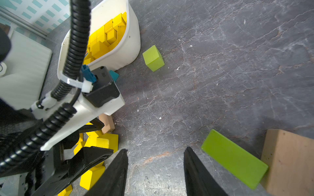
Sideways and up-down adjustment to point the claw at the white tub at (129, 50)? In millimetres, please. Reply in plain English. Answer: Needs 55 mm left and 62 mm up to point at the white tub at (129, 50).
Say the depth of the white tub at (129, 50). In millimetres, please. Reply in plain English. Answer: Roughly 232 mm from the viewpoint.
